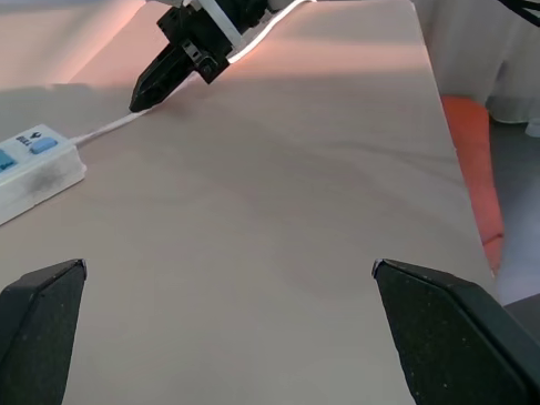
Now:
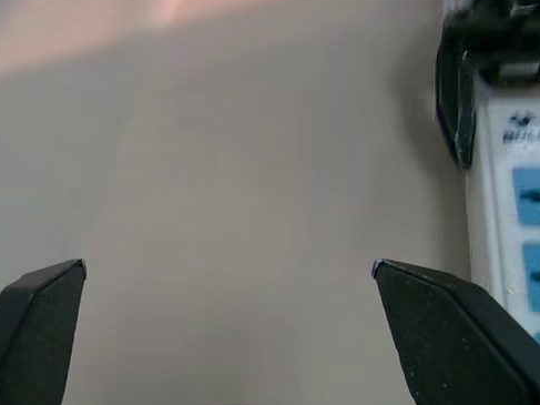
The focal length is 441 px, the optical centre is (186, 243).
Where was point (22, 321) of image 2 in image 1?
on the gripper
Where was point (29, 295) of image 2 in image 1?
on the gripper
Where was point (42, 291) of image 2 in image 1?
on the gripper
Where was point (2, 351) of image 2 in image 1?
on the gripper
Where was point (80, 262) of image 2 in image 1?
on the gripper
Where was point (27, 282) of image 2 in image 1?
on the gripper
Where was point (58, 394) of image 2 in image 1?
on the gripper
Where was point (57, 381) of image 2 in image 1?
on the gripper
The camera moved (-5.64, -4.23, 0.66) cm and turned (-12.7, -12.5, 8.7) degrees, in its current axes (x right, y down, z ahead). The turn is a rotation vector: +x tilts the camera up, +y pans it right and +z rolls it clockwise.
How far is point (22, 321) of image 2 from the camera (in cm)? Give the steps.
In image 1: it moves with the camera, so can't triangulate
Depth by eye: about 6.9 cm
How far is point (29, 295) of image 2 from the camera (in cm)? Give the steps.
In image 1: it moves with the camera, so can't triangulate
Depth by eye: about 7.5 cm
